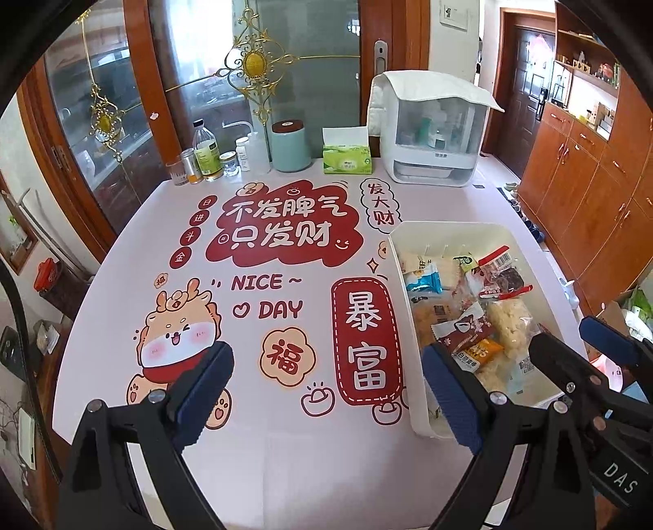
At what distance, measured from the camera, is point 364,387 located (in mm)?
309

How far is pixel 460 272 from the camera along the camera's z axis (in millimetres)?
380

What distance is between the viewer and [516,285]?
11.85 inches

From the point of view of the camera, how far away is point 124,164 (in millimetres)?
1158

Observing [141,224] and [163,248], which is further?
[141,224]

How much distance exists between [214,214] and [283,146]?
25.5 centimetres

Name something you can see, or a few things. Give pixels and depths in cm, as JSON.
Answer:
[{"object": "cream bin", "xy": [449, 228], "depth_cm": 38.2}, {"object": "teal canister", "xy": [289, 146], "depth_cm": 60.2}, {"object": "blue packet", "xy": [424, 281], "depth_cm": 36.5}, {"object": "red label", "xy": [502, 277], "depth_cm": 31.3}, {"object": "green tissue box", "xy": [346, 159], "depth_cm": 60.5}, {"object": "brown packet", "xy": [460, 330], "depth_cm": 28.3}]

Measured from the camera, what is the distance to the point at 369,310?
15.11 inches

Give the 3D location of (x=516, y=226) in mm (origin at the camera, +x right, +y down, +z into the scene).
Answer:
(493, -129, 498)

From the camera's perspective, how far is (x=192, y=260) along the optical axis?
0.472 meters

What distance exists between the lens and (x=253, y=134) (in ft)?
1.916

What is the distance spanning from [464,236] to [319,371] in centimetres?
33.2

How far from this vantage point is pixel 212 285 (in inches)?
16.92

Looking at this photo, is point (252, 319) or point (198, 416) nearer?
point (198, 416)

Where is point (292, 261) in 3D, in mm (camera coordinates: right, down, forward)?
(-59, -26, 454)

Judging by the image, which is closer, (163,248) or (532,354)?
(532,354)

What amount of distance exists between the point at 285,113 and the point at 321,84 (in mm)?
142

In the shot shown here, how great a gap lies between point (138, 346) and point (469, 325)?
21.02 inches
